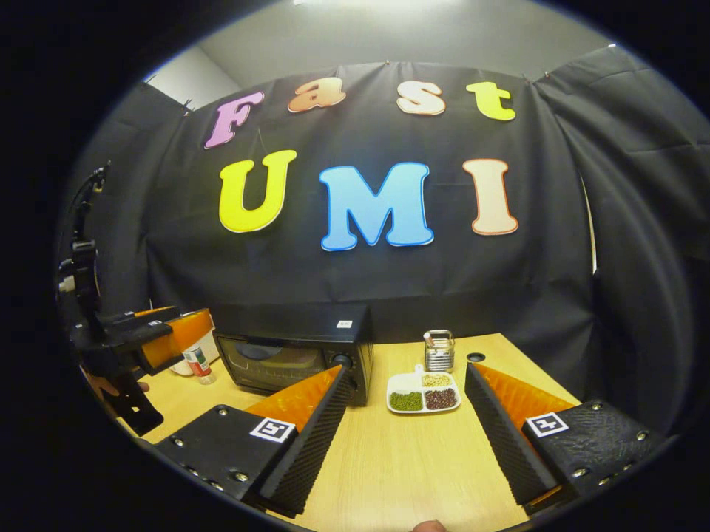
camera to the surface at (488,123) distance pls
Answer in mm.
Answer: 625
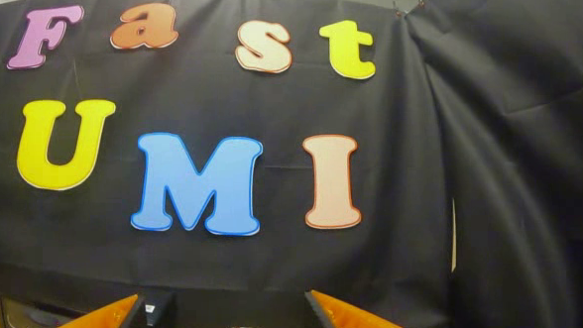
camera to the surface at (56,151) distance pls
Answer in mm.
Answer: 752
